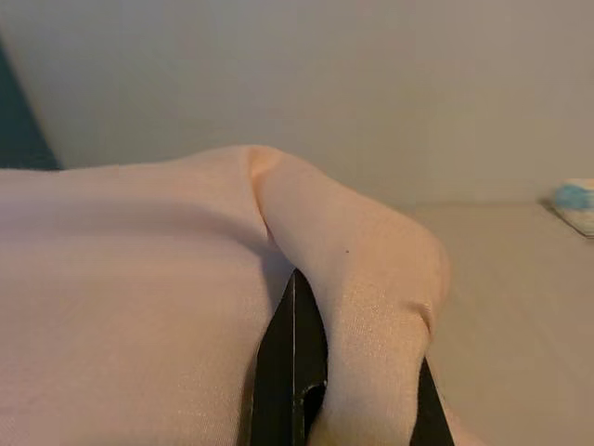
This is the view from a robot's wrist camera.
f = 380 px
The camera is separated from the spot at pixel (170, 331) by 91 millimeters.
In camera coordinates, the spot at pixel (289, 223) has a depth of 102 millimeters.
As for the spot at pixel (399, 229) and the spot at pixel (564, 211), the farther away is the spot at pixel (564, 211).
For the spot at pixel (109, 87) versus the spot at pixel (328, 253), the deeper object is the spot at pixel (109, 87).
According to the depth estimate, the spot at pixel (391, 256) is 82 millimeters from the camera.
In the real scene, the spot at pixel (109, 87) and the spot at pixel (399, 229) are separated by 883 millimeters, point to point.
